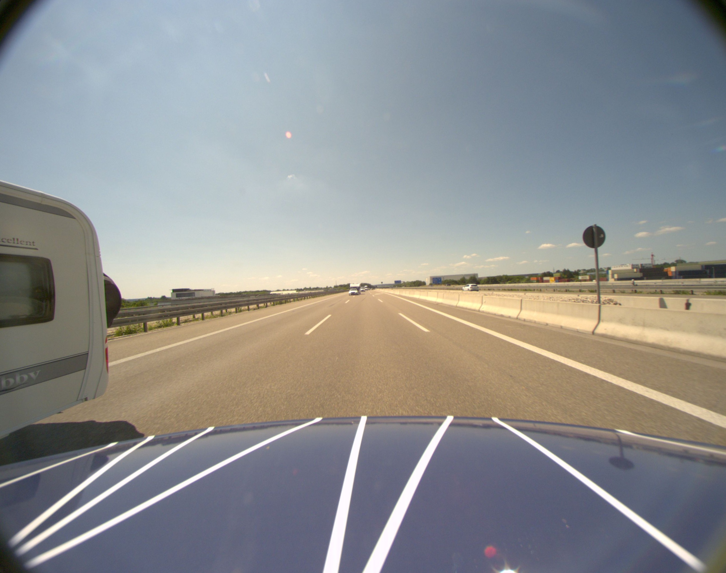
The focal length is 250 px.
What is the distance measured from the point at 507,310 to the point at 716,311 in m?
5.64

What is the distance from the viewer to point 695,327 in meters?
4.92

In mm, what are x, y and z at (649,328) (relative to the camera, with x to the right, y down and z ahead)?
(6406, 879, 5731)

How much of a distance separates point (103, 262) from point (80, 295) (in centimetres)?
45

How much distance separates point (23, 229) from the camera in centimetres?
225

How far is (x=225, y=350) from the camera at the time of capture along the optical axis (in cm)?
734

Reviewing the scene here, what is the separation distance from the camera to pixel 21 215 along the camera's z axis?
88.4 inches

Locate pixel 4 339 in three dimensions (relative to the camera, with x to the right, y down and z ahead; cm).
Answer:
(-299, 41, 211)

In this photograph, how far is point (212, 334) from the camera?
33.8 ft

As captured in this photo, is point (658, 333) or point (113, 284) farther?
point (658, 333)

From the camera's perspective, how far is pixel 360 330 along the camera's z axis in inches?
397

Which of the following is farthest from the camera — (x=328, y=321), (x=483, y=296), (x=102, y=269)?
(x=483, y=296)

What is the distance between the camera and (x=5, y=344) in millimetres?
2140

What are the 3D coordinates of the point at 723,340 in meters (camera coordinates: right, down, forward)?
(6.43, 0.91, 4.56)

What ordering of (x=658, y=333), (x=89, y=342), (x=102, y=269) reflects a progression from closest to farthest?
1. (x=89, y=342)
2. (x=102, y=269)
3. (x=658, y=333)

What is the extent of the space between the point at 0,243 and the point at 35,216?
1.19ft

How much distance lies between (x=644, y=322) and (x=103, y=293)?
9877mm

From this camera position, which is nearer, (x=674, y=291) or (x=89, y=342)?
(x=89, y=342)

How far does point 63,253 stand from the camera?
2.56 m

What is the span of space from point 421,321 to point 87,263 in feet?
35.7

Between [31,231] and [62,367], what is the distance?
131 centimetres

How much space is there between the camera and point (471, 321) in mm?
11141

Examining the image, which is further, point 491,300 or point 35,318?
point 491,300
